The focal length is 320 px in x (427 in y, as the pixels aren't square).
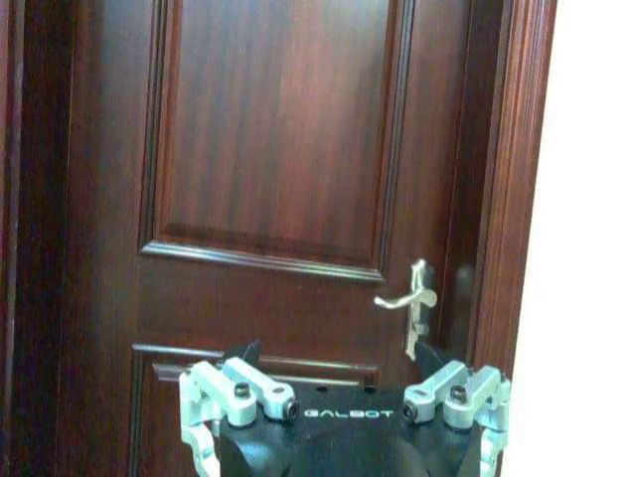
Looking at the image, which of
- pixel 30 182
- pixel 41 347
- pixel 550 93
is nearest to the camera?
pixel 30 182

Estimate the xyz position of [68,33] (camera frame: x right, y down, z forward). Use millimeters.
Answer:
(-396, -242, 503)

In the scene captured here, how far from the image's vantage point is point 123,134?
53.5 cm

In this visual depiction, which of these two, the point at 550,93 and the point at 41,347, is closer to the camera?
the point at 41,347

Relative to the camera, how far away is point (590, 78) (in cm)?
55.1

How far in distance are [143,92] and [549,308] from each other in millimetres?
741

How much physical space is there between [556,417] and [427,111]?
471 mm

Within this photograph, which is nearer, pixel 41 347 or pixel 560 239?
pixel 41 347

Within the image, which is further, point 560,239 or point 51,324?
point 560,239

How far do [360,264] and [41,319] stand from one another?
1.677 feet

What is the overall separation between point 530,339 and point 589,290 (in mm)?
126

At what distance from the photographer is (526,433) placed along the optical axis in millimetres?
565

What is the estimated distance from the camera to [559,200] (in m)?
0.554

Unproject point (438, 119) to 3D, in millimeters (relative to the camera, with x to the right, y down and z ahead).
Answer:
(219, -173, 616)

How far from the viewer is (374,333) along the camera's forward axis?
609 mm

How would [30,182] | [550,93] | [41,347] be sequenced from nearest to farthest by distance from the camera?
1. [30,182]
2. [41,347]
3. [550,93]

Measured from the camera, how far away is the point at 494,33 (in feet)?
1.795

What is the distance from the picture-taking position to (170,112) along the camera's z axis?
0.547 metres

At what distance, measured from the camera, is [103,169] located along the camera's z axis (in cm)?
53.2

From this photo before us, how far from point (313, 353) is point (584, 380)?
1.581 feet

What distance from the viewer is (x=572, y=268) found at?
1.845 feet

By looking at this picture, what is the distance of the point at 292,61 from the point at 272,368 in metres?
0.411

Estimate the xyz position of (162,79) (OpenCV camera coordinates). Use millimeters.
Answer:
(-269, -203, 542)
